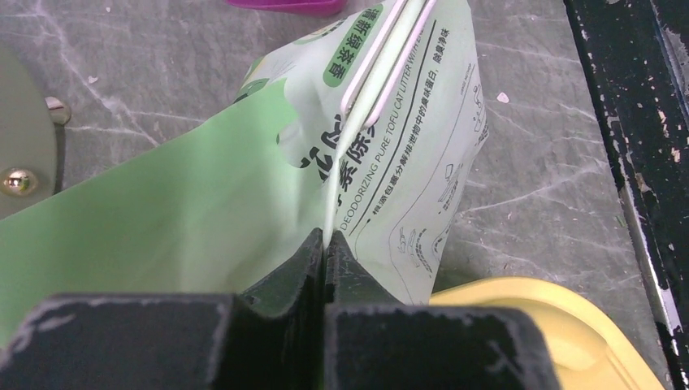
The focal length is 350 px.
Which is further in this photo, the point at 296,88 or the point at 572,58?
the point at 572,58

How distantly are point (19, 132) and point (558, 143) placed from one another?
1.427 feet

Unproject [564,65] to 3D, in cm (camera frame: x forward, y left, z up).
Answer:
(30.5, -19.4, 11.6)

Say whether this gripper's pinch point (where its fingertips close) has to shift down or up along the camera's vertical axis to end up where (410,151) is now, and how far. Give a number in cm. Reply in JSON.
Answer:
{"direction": "up", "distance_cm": 4.0}

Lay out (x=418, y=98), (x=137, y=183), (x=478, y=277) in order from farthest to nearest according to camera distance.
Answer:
(x=478, y=277) → (x=418, y=98) → (x=137, y=183)

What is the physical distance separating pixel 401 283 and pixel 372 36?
12.0 centimetres

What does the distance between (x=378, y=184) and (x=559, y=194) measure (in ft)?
0.667

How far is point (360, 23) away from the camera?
0.543 feet

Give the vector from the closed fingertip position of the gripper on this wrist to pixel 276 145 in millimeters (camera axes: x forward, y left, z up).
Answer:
(6, 24, 41)

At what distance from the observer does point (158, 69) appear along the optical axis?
1.102ft

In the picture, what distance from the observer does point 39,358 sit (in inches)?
1.22

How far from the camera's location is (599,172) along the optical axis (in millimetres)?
287

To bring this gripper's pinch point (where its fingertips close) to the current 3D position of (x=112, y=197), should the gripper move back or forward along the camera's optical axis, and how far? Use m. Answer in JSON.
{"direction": "back", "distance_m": 0.037}

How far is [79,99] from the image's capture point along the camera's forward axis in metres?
0.337

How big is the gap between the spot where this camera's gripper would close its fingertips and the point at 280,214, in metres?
0.023

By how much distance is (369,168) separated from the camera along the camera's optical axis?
159 millimetres

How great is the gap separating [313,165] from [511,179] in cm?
20.5

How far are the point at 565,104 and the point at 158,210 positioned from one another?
0.323 m

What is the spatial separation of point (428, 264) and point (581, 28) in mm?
270

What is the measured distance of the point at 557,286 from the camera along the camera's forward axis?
0.197m

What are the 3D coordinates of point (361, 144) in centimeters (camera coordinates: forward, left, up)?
(15.5, -0.8, 2.3)

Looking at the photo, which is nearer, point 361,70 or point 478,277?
point 361,70

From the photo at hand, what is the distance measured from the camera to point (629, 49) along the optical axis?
30.1 centimetres

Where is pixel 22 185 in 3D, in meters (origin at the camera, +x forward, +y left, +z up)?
(0.261, 0.242, 0.009)

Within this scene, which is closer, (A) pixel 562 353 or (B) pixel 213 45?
(A) pixel 562 353

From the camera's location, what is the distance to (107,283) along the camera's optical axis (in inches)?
4.28

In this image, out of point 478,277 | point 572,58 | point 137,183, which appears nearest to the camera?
point 137,183
